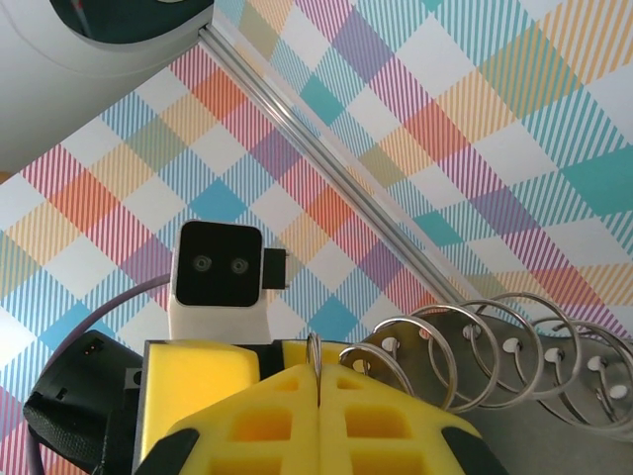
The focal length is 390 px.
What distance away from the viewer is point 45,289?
683mm

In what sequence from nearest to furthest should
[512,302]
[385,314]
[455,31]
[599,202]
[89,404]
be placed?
[89,404]
[455,31]
[599,202]
[512,302]
[385,314]

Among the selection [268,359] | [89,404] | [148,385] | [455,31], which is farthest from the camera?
[455,31]

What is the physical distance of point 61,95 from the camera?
7.355 ft

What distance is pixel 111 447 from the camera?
0.467ft

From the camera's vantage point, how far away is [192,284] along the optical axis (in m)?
0.18

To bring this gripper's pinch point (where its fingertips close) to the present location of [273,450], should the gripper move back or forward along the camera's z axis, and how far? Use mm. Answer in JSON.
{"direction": "back", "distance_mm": 35}

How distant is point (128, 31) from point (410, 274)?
2.36 m

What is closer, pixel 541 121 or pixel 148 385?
pixel 148 385

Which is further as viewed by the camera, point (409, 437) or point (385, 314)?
point (385, 314)

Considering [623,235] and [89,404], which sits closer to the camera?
[89,404]

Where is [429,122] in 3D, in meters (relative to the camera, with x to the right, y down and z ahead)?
(0.185, -0.183, 0.608)

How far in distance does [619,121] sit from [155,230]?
2.402 ft

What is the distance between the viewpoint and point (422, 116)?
1.998 ft

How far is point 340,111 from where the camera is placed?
2.432ft

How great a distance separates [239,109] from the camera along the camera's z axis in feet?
2.77

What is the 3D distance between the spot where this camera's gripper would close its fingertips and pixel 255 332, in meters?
0.10

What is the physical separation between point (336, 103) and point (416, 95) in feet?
0.61

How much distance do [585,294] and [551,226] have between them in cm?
15.4

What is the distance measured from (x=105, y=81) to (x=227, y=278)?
108.41 inches

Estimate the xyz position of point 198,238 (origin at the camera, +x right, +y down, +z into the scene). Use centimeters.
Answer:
(-5.5, 0.0, 18.7)

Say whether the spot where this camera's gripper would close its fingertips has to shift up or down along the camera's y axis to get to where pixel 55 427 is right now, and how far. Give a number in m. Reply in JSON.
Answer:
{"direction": "down", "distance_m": 0.063}

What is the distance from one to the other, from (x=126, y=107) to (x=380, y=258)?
62.7 cm

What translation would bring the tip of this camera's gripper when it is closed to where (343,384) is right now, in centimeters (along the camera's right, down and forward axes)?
(0.5, -0.5, -1.2)

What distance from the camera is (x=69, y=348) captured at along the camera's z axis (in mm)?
217

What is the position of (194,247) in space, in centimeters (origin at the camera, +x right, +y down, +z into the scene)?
(-5.6, 0.4, 18.6)

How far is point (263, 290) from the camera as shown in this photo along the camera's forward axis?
199 mm
